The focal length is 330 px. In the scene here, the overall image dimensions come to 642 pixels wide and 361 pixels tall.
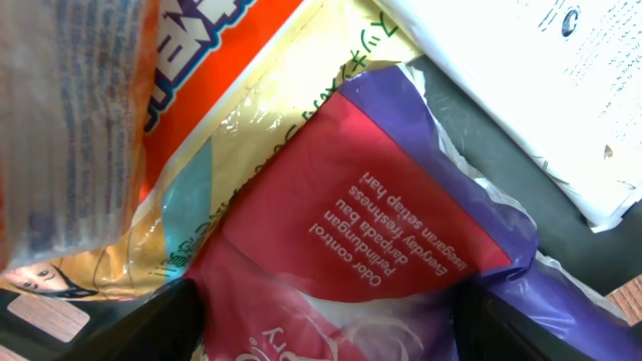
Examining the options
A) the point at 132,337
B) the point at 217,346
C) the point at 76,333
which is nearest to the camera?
the point at 132,337

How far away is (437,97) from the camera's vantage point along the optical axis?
113 mm

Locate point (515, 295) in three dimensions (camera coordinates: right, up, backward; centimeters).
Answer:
(4.8, -2.8, -8.0)

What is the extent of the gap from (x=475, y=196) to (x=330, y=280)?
40 mm

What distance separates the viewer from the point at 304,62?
7.2 cm

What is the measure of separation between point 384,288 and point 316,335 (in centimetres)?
2.0

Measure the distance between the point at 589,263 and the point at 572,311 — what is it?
6.8cm

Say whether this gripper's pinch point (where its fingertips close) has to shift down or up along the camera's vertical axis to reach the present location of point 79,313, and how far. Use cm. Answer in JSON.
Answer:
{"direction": "down", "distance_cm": 2.1}

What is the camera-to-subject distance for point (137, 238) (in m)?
0.079

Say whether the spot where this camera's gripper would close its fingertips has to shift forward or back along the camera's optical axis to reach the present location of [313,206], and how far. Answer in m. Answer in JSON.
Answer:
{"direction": "back", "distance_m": 0.019}

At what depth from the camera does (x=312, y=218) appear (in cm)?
7.7

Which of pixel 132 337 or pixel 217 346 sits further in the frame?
pixel 217 346

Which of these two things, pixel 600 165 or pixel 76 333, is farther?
pixel 76 333

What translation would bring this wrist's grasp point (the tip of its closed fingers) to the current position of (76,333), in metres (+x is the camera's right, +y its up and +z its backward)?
(-0.098, -0.027, -0.034)

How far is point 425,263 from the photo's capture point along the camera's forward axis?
78 millimetres

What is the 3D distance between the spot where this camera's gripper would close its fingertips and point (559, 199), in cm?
10.0

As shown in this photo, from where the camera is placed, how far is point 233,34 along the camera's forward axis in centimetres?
6.7

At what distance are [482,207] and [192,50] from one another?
0.238 feet

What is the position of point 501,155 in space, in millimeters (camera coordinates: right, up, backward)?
(66, 9, -119)

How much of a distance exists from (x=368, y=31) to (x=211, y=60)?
3.6 centimetres

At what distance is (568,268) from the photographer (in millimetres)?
134

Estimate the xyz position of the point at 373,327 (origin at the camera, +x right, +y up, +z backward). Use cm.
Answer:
(1.3, -3.6, -8.0)

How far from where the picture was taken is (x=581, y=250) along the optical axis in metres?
0.131

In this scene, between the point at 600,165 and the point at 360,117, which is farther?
the point at 600,165

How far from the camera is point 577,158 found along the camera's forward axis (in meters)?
0.092

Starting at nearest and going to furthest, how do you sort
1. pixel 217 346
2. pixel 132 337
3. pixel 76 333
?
pixel 132 337
pixel 217 346
pixel 76 333

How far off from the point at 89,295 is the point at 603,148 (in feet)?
0.493
